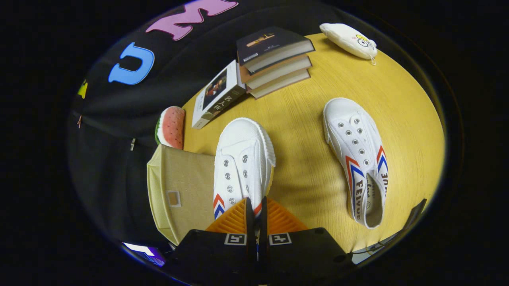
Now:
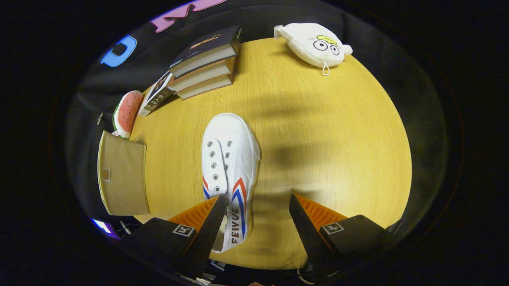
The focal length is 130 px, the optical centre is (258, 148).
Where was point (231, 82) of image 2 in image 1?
[309, 76]
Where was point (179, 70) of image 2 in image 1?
[255, 64]
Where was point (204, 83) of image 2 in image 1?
[284, 77]
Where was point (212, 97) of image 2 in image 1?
[296, 91]
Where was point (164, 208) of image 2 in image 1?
hidden
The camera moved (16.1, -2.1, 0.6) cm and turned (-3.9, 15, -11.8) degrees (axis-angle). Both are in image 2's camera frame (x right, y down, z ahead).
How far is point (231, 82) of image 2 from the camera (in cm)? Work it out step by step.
Same point in image 1: (309, 76)
Lens distortion: too large to triangulate
Depth ≈ 26.8 cm
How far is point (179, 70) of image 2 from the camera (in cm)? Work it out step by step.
Same point in image 1: (255, 64)
Lens distortion: too large to triangulate
Depth ≈ 19.9 cm
